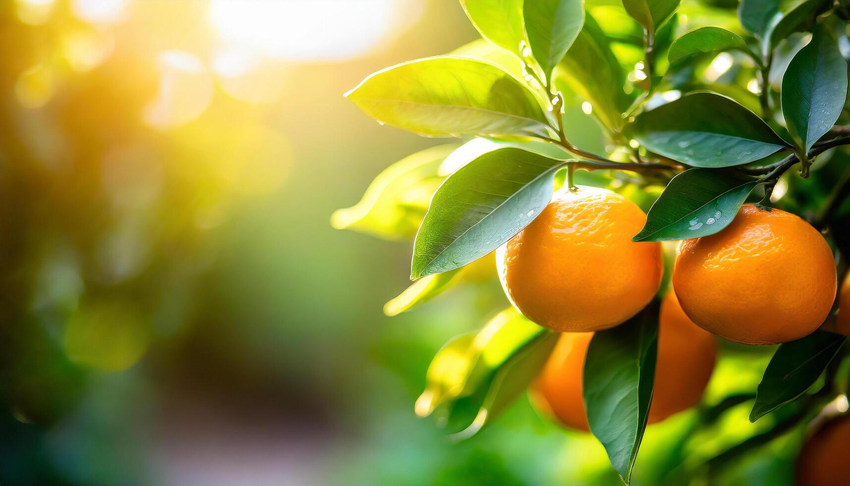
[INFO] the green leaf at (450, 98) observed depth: 0.21 m.
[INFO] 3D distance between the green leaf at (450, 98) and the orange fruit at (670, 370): 0.14 m.
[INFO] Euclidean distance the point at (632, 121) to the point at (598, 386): 0.10 m.
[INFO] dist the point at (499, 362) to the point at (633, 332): 0.06 m.
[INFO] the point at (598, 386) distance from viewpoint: 0.23 m.
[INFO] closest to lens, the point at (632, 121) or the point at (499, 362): The point at (632, 121).
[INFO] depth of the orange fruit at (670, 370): 0.25 m.
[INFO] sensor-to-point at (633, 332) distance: 0.23 m.
